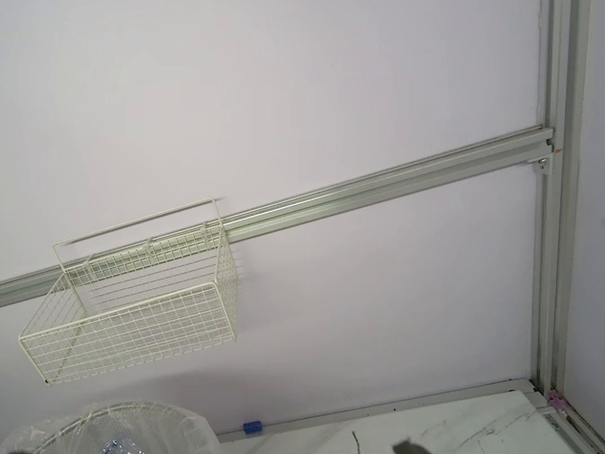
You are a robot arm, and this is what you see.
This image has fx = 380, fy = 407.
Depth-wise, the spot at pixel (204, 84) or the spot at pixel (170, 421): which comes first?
Comparing how far the spot at pixel (204, 84) and the spot at pixel (170, 421) are from the camera, the nearer is the spot at pixel (170, 421).
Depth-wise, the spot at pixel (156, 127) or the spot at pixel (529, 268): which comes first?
Comparing how far the spot at pixel (156, 127) and the spot at pixel (529, 268) are from the camera, the nearer is the spot at pixel (156, 127).
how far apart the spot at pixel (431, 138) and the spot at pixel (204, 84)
The spot at pixel (431, 138) and the spot at pixel (204, 84) are 311 millimeters apart.
